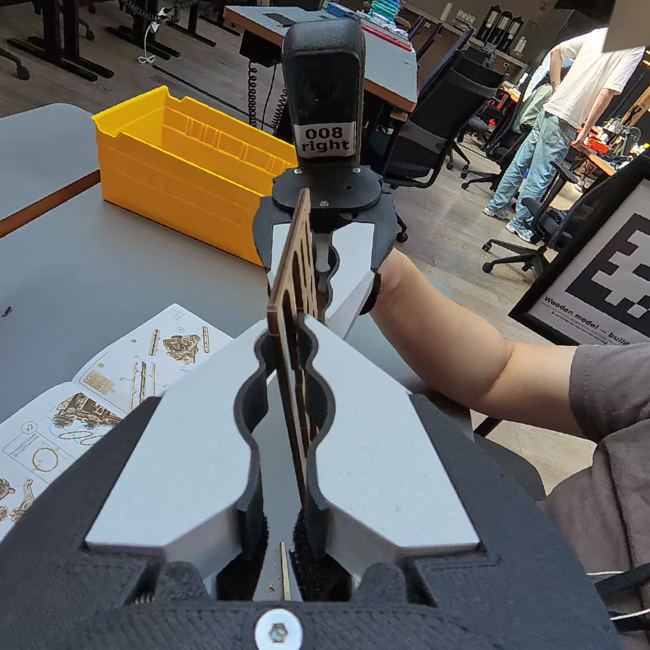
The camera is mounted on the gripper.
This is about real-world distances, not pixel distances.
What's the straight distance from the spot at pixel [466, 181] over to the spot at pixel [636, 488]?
~453.8 centimetres
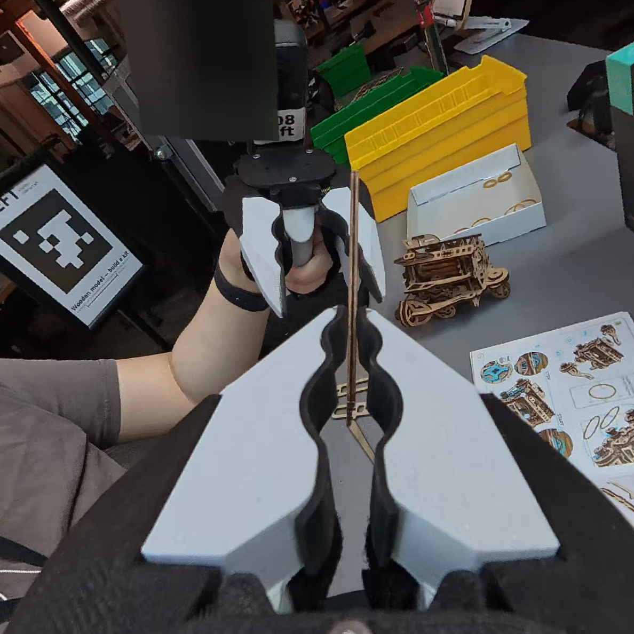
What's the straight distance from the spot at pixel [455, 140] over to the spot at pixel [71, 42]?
~158.2 centimetres
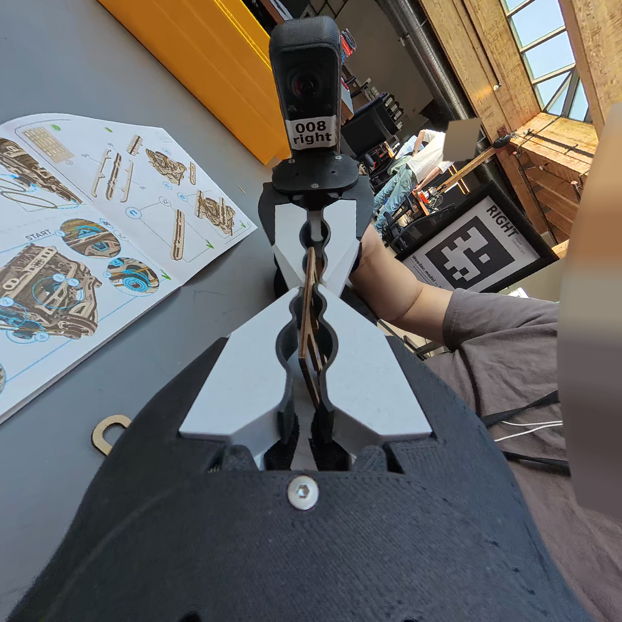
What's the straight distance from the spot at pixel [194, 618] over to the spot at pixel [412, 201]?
~432.9 centimetres
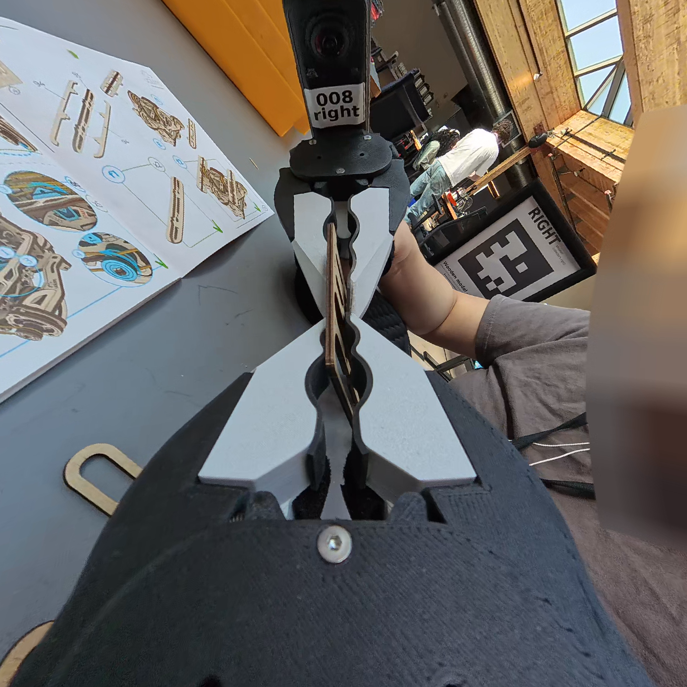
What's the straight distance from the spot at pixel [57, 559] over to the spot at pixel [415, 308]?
~37.2 centimetres
